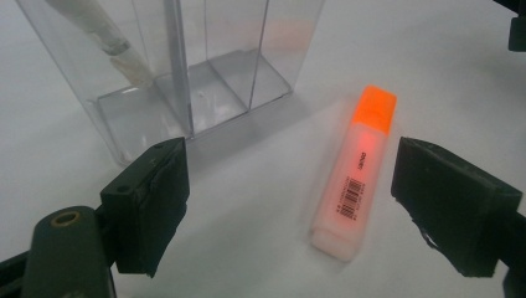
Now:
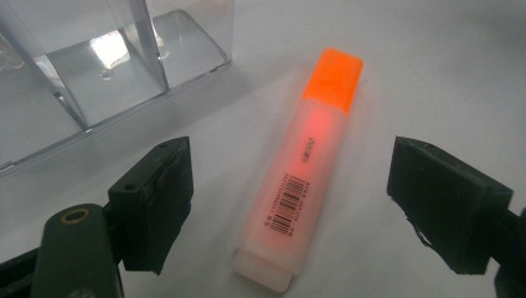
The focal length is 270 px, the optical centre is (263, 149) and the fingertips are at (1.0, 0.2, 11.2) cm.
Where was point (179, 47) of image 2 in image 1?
[253, 78]
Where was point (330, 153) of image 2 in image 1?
[377, 163]
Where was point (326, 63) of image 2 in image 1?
[369, 97]
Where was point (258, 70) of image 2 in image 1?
[313, 98]
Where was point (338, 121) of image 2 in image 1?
[380, 140]
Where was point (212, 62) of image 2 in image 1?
[279, 91]
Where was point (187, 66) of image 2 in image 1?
[261, 93]
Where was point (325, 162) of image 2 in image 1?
[374, 170]
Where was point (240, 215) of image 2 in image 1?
[310, 206]
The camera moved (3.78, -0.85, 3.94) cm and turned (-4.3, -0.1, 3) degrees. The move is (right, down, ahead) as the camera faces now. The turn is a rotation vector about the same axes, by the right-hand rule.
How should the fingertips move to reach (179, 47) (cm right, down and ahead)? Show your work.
Match in image 1: (253, 78)
Lens distortion: small
Corrected for the turn = (253, 78) rotated by (4.3, 0.1, -3) degrees = (249, 57)
Parallax in x = 249 - 179 = 70 px
Pixels from centre = 249 - 263 = -14 px
Depth = (focal length * move right - pixels from centre * move ahead) / parallax = (270 * 3.78 - (-14) * 3.94) / 70 = (1020.6 - (-55.16)) / 70 = 1075.76 / 70 = 15.4 cm
Right of the camera = (x - centre x) * depth / focal length = (179 - 263) * 15.4 / 270 = -4.8 cm
Down from the camera = (y - centre y) * depth / focal length = (47 - 149) * 15.4 / 270 = -5.8 cm
From the fingertips = (right, down, depth) - fingertips = (-4.8, -5.8, 15.4) - (1.0, 0.2, 11.2) = (-5.8, -6.0, 4.2) cm
Between the fingers? no
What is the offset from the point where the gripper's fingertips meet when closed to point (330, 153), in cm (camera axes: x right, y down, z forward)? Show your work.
Match in image 1: (377, 163)
Lens distortion: small
Corrected for the turn = (377, 163) rotated by (4.3, 0.1, -3) degrees = (378, 137)
Parallax in x = 378 - 330 = 48 px
Pixels from centre = 378 - 263 = 115 px
Depth = (focal length * move right - pixels from centre * move ahead) / parallax = (270 * 3.78 - 115 * 3.94) / 48 = (1020.6 - 453.1) / 48 = 567.5 / 48 = 11.8 cm
Right of the camera = (x - centre x) * depth / focal length = (330 - 263) * 11.8 / 270 = 2.9 cm
Down from the camera = (y - centre y) * depth / focal length = (153 - 149) * 11.8 / 270 = 0.2 cm
From the fingertips = (right, down, depth) - fingertips = (2.9, 0.2, 11.8) - (1.0, 0.2, 11.2) = (1.9, 0.0, 0.6) cm
Between the fingers? maybe
